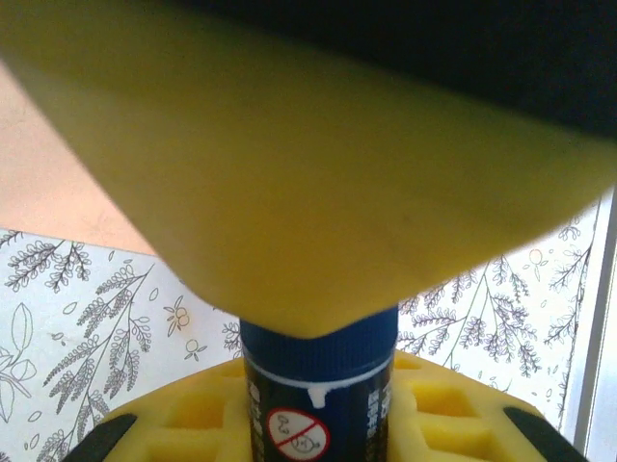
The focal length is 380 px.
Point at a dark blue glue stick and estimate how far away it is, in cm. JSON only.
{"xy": [320, 392], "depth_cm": 5.1}
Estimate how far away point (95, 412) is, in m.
0.17
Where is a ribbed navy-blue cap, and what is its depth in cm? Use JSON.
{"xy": [345, 353], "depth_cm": 5.1}
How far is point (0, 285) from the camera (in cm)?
16.7
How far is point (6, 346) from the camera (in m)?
0.17
